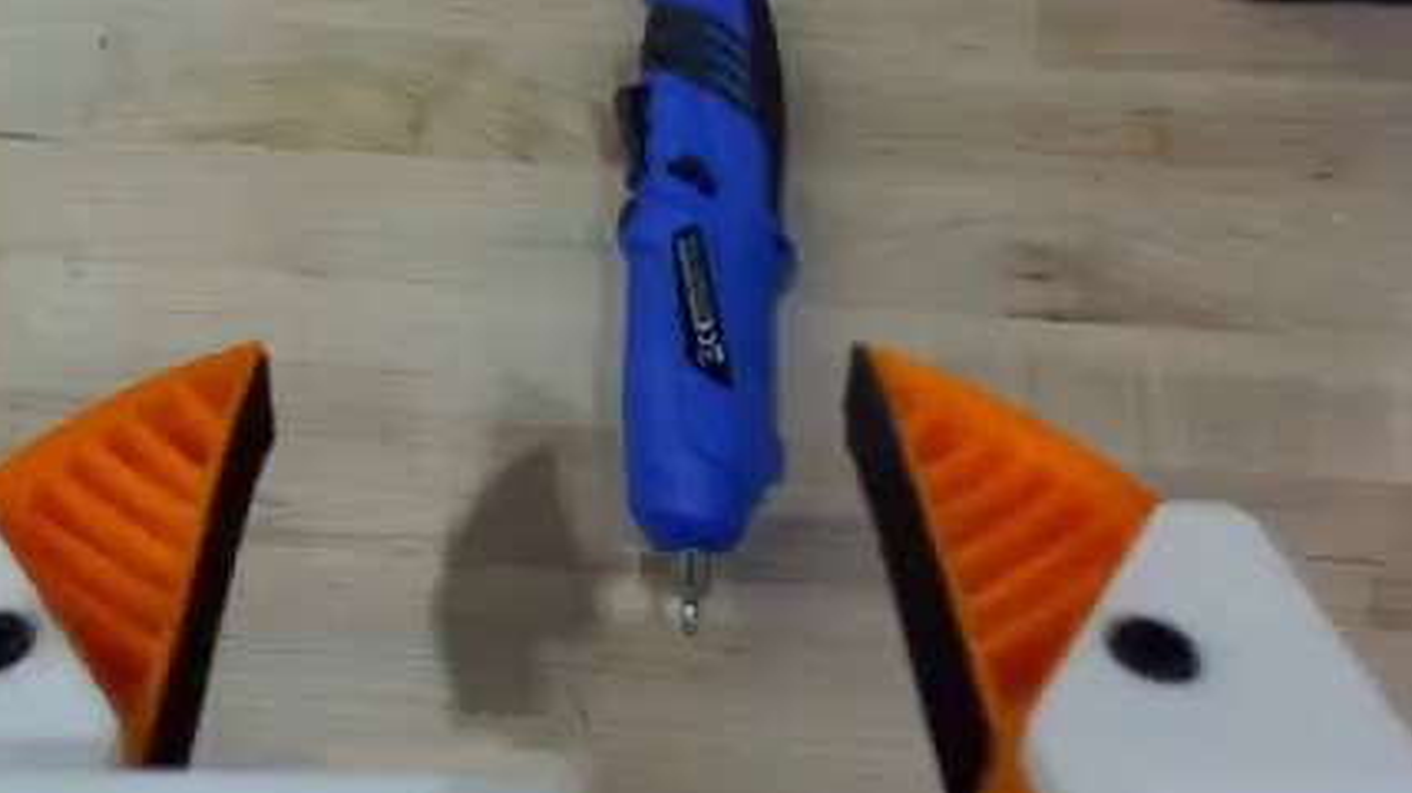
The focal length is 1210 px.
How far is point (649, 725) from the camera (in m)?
0.38
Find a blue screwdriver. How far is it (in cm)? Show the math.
Position in the image: (706, 246)
Endpoints: (630, 285), (782, 282)
Apparent size = √((782 − 630)² + (285 − 282)²) = 152 px
Physical size ≈ 4.8 cm
Distance from the camera = focal length × physical size / apparent size = 1210 × 4.8 / 152 = 38.2 cm
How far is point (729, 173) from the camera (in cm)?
38.1
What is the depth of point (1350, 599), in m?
0.38
